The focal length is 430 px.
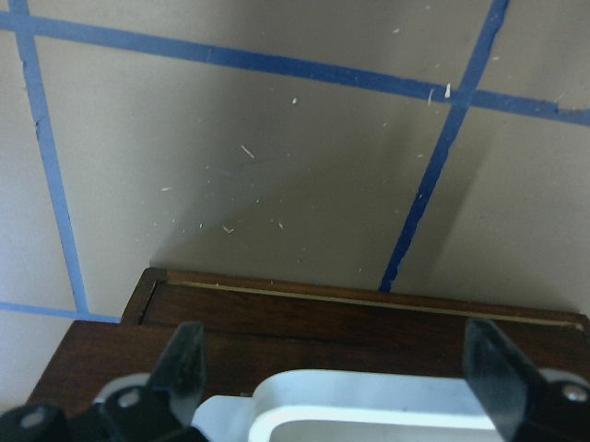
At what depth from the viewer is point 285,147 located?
26.3 centimetres

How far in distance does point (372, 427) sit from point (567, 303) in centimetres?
22.9

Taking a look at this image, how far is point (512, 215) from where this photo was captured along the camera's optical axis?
28.8cm

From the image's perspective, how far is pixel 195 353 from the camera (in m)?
0.132

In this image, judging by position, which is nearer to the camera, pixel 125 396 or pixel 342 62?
pixel 125 396

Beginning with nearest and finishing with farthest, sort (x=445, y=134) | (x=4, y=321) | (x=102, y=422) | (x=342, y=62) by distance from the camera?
(x=102, y=422) → (x=342, y=62) → (x=445, y=134) → (x=4, y=321)

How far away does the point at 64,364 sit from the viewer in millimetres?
248

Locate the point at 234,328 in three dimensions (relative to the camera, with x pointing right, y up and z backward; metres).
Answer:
(-0.046, -0.073, -0.289)

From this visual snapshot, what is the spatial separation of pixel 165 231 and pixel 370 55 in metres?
0.181

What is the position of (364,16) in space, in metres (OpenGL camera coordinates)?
(0.031, 0.103, -0.217)

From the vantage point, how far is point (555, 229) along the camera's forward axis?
294mm

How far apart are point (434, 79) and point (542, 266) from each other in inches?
6.76

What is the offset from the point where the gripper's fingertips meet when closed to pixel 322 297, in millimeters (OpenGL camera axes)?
(3, -19, -161)

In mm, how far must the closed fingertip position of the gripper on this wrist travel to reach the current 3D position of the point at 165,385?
69

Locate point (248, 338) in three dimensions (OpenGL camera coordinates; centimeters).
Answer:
(-3.6, -7.8, -28.3)

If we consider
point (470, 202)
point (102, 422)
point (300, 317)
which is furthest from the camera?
point (300, 317)

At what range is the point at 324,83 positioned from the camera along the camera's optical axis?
0.238m

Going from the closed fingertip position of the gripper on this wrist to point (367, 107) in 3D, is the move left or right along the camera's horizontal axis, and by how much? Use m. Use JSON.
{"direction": "right", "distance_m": 0.025}

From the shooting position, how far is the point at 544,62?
227 mm

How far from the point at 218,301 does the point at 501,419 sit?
0.222 meters

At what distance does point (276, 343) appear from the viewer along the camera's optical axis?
11.11 inches

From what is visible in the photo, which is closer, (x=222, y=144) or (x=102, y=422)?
(x=102, y=422)

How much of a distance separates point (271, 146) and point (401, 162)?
81mm

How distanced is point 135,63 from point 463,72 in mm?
178

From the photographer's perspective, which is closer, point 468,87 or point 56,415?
point 56,415

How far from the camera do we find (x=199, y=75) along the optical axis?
238 millimetres

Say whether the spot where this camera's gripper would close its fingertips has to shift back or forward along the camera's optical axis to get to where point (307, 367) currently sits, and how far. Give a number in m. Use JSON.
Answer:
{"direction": "forward", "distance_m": 0.111}
